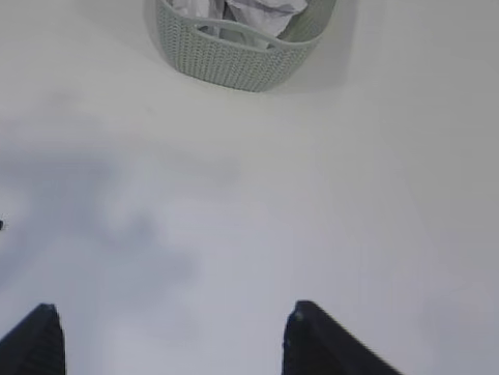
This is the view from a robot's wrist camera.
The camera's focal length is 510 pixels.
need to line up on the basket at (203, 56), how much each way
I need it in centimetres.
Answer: 3.5 cm right / 1.2 cm up
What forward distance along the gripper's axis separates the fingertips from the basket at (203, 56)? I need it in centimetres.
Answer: 36.2 cm
